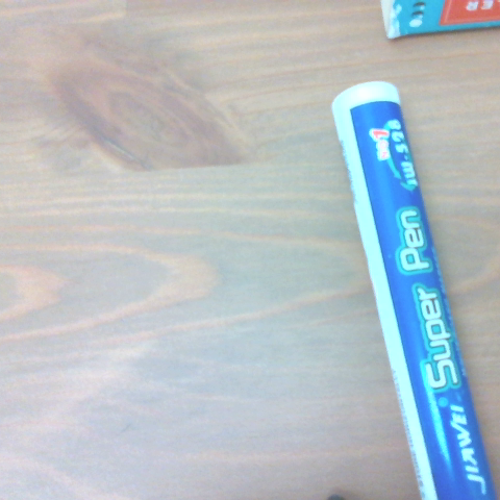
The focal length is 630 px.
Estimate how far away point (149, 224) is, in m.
0.165
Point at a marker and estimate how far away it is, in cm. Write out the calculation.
Position in the image: (416, 303)
Edge pixels: (376, 303), (444, 287)
Span in the image = √((444 - 376)² + (303 - 287)²) = 70 px
True span ≈ 1.6 cm
Depth = focal length × true span / span in the image = 630 × 1.6 / 70 = 14.4 cm
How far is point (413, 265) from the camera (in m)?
0.146
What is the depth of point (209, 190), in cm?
16.7
